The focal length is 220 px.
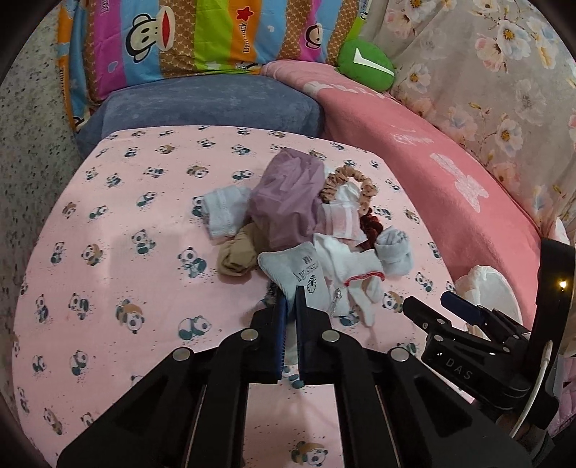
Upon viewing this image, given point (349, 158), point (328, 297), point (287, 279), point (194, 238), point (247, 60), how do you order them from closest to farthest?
point (287, 279)
point (328, 297)
point (194, 238)
point (349, 158)
point (247, 60)

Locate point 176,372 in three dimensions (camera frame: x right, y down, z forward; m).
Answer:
(-0.037, 0.044, 0.054)

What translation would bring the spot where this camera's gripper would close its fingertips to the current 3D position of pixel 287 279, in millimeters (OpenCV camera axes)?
(-3, -9, -1)

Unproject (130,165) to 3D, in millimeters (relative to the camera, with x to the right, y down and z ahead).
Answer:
(-272, -118, 283)

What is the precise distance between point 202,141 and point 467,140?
3.786 ft

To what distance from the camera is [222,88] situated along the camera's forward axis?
1.985 feet

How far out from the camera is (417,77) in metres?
0.804

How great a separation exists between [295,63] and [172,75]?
1.782 ft

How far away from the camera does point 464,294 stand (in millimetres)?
285

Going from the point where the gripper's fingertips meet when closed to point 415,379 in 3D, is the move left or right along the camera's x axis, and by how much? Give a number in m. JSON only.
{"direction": "right", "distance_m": 0.039}

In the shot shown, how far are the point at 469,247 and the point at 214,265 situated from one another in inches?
21.67

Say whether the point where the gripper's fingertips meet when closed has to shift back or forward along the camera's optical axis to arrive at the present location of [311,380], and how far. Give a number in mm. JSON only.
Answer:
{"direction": "back", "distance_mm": 66}

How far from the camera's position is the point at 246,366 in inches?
2.55

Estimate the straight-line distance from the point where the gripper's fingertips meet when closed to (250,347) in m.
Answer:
0.062

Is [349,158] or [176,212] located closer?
[176,212]

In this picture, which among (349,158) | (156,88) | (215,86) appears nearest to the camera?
(349,158)

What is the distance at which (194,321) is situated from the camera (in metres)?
0.183

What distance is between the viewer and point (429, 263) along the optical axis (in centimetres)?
30.8

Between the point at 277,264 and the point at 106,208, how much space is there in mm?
271

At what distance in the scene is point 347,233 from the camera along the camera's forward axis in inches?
9.77

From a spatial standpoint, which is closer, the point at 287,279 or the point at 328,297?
the point at 287,279

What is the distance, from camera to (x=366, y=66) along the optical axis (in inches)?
34.76

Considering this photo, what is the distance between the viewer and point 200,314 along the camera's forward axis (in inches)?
7.41

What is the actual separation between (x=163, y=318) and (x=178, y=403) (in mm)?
163

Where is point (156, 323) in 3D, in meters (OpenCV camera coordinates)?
(-0.130, 0.083, 0.169)

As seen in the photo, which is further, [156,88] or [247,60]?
[247,60]

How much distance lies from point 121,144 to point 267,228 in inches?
15.16
